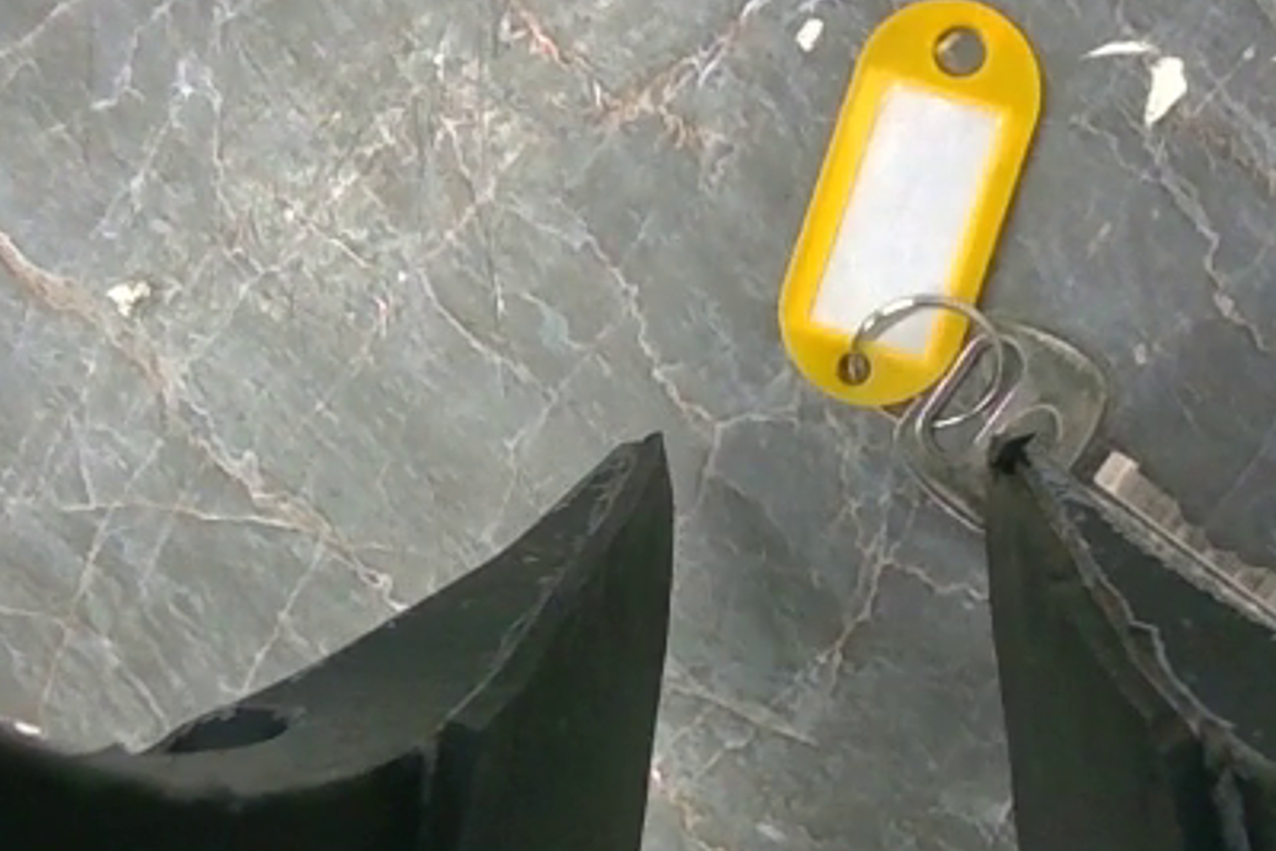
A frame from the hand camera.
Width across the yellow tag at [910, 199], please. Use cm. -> Just about 2.2 cm.
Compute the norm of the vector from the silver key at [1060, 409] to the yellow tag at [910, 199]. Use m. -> I get 0.031 m.
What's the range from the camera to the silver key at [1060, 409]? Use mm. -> About 164 mm from the camera.
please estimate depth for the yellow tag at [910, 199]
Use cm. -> Approximately 16.2 cm.
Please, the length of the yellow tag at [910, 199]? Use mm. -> That's around 50 mm.
